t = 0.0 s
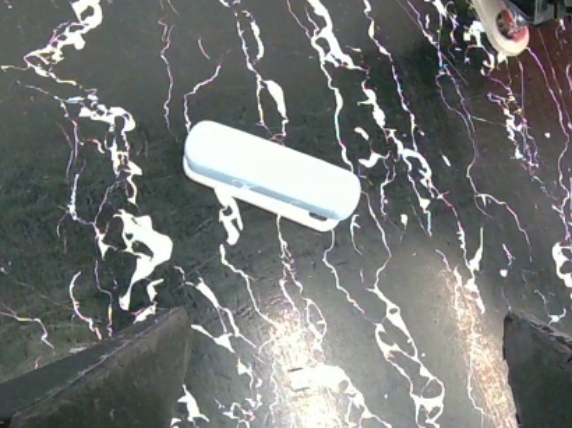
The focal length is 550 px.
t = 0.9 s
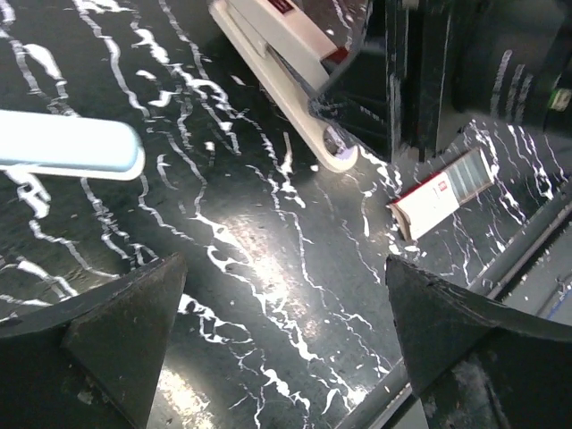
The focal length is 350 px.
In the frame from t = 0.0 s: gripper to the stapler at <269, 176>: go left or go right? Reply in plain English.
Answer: Measured against the claw, the stapler at <269, 176> lies left.
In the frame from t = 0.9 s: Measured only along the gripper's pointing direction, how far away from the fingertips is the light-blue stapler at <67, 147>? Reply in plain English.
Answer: Along the tool axis, the light-blue stapler at <67, 147> sits beyond the tool tip by 0.073m.
